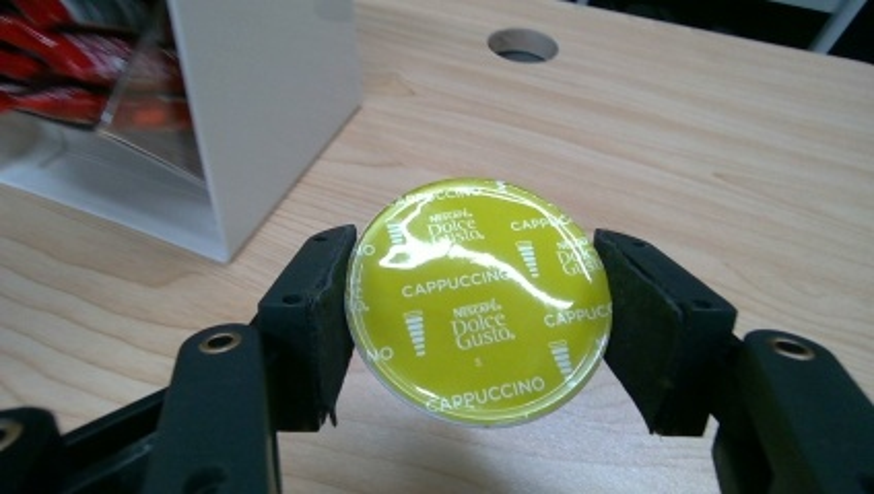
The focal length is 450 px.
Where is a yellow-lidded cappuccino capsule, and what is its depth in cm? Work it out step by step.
Location: (477, 293)
Edges: (347, 302), (609, 302)
Span in the image = 609 - 347 = 262 px
True span ~ 4.9 cm
Distance = focal length * true span / span in the image = 450 * 4.9 / 262 = 8.4 cm
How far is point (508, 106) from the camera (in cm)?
26.6
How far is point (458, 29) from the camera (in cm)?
32.0
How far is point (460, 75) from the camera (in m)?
0.284
